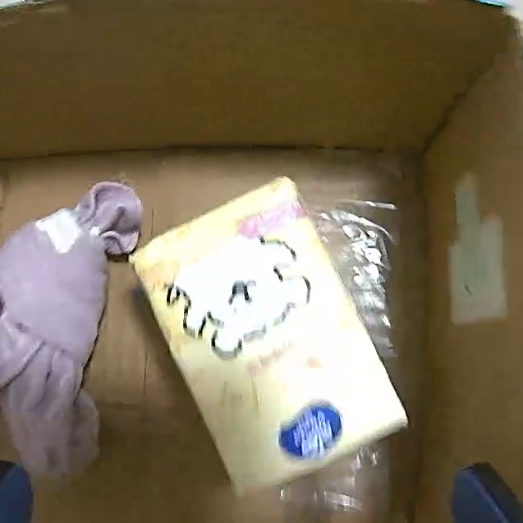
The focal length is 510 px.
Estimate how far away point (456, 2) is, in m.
0.100
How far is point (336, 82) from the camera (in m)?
0.148
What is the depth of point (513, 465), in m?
0.112
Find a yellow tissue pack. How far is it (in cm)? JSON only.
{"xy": [272, 329], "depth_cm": 14.6}
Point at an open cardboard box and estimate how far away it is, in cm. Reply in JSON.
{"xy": [481, 109], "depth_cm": 13.2}
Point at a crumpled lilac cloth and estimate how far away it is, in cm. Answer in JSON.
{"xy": [50, 323], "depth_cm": 17.0}
